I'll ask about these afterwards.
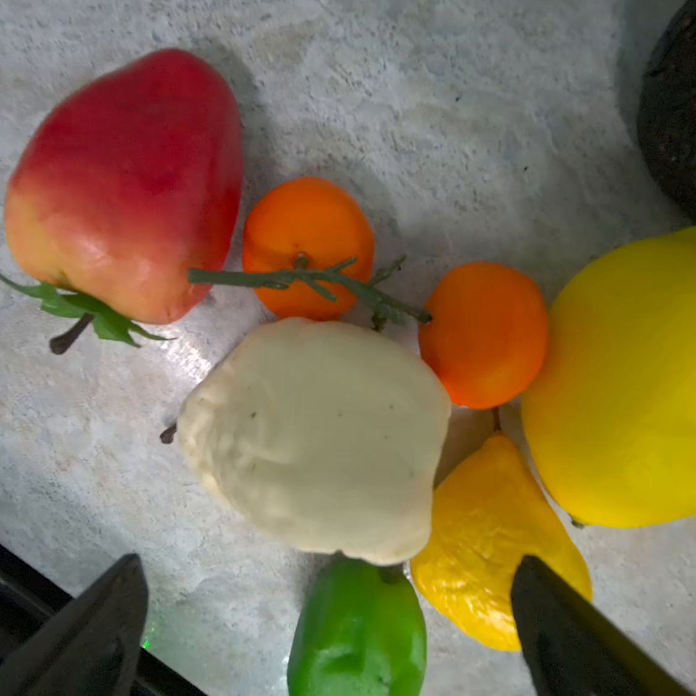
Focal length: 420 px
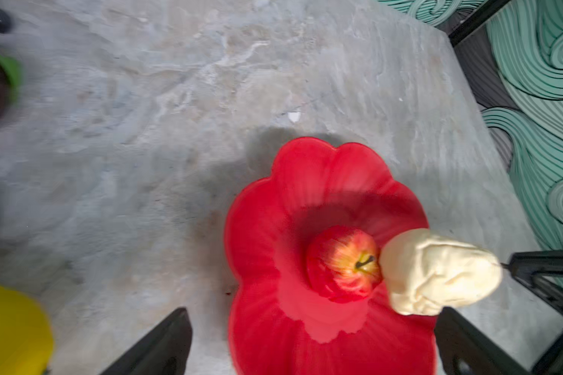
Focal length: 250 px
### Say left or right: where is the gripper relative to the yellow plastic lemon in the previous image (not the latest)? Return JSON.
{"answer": "left"}

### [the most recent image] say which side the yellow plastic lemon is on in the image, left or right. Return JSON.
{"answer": "left"}

